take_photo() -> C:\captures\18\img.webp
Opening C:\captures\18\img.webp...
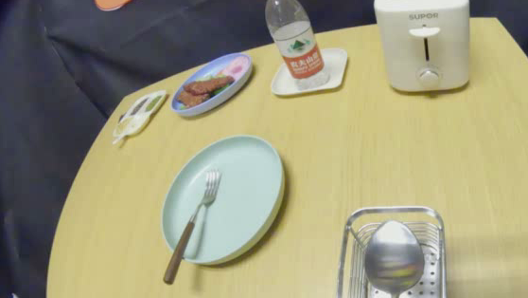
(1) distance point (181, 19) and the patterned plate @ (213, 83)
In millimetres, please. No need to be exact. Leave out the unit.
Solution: 408
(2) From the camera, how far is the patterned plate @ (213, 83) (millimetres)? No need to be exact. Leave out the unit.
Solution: 657
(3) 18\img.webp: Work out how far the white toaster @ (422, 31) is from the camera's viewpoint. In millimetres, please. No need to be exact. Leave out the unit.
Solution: 312
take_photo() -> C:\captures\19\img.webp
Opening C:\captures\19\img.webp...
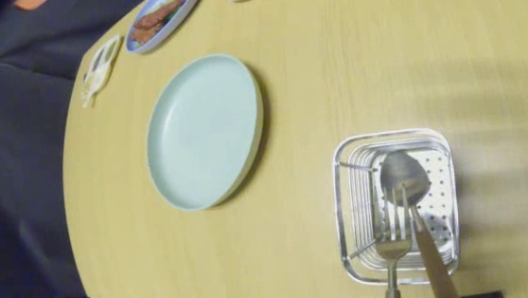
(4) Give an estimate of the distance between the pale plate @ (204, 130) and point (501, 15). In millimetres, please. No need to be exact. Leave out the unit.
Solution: 390
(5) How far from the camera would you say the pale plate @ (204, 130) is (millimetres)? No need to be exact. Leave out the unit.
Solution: 410
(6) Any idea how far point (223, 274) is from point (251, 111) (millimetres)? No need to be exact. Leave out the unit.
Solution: 231
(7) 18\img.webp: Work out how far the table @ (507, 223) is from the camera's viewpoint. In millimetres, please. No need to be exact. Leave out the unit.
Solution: 226
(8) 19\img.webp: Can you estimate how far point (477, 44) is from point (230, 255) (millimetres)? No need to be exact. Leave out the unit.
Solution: 392
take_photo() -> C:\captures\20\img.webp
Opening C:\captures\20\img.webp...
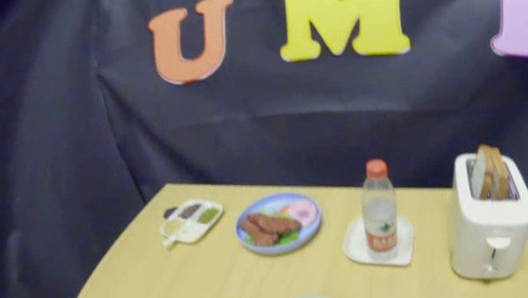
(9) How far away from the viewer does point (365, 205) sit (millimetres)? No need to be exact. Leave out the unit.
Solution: 467
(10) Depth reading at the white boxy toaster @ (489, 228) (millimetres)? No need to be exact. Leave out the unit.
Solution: 330
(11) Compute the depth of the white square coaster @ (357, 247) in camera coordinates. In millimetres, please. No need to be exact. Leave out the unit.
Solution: 559
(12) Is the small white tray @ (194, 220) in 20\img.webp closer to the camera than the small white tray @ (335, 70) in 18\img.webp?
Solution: Nope
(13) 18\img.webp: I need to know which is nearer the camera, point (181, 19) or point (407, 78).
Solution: point (407, 78)
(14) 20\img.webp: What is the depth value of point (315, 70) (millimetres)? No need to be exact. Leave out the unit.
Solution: 802
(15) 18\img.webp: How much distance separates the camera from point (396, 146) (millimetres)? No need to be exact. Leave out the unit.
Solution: 364
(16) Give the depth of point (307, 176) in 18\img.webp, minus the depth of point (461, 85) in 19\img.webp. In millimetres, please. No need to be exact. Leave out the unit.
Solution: 158
